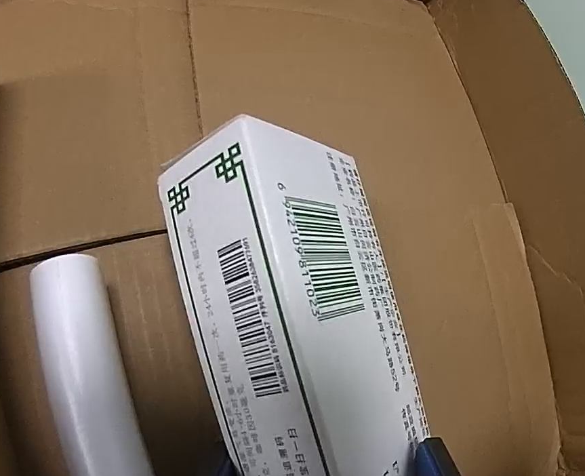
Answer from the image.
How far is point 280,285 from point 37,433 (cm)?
Roughly 9.5 centimetres in a straight line.
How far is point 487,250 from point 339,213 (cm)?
Roughly 12.6 centimetres in a straight line.
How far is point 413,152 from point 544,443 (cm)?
Roughly 18.1 centimetres in a straight line.
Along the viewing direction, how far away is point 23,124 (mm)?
The camera is 143 millimetres from point 23,124.
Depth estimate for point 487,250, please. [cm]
About 20.9 centimetres.
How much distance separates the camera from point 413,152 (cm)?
21.0 centimetres from the camera.
